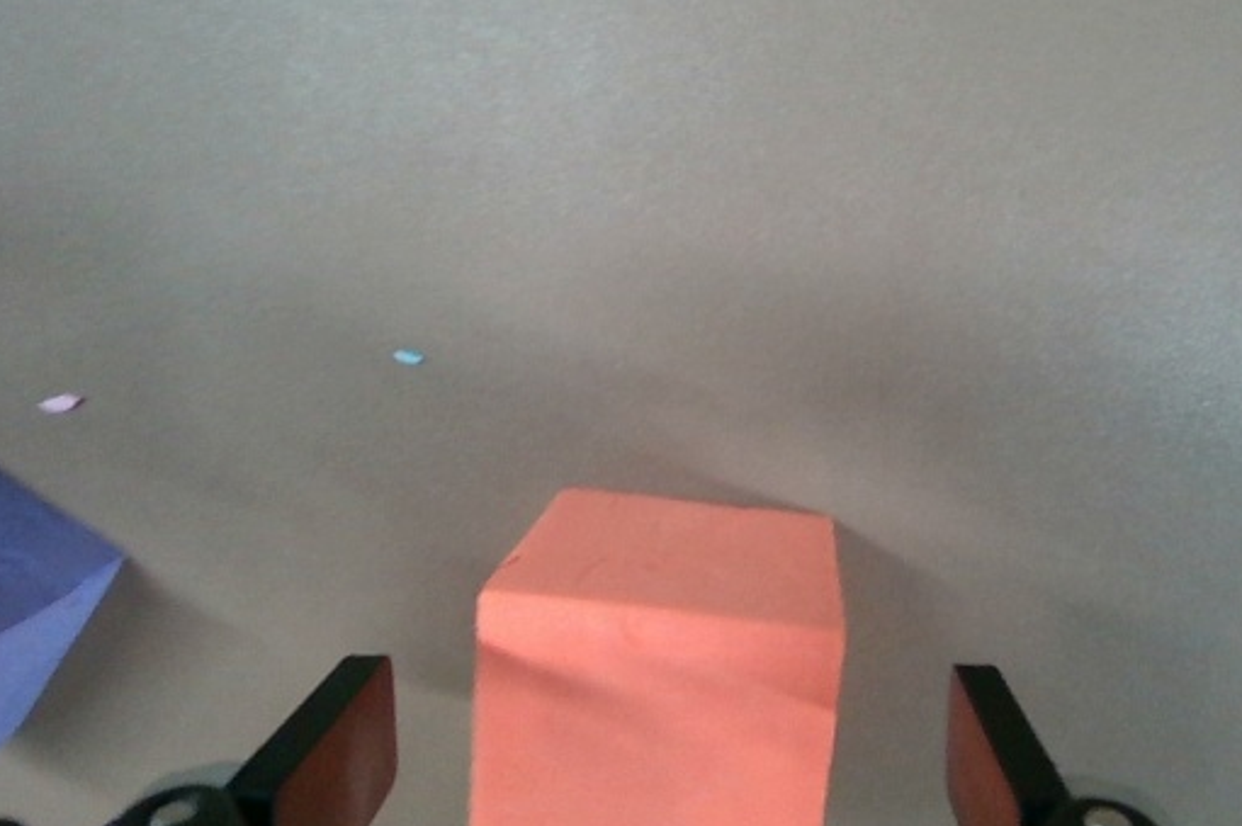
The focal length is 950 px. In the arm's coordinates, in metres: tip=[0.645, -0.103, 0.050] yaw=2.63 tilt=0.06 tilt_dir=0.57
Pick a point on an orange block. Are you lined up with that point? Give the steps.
Orange block: at (655, 734)
Going straight down, the gripper lands at: (672, 711)
Gap right in the picture ≈ -0.002 m
Gap up in the picture ≈ -0.002 m
Picture right, in the arm's axes = (cos(yaw), sin(yaw)) = (cos(2.63), sin(2.63)) = (-0.872, 0.490)
Picture up, in the arm's axes = (-sin(yaw), cos(yaw)) = (-0.490, -0.872)
Move = gap right · picture right + gap up · picture up = -0.002 · (-0.872, 0.490) + (-0.002) · (-0.490, -0.872) = (0.003, 0.001) m
New position = tip + move = (0.645, -0.103) + (0.003, 0.001) = (0.648, -0.102) m
Distance to move = √(0.003² + 0.001²) = 0.003 m
Lined up (within 0.02 m)? 0.003 < 0.02, so yes
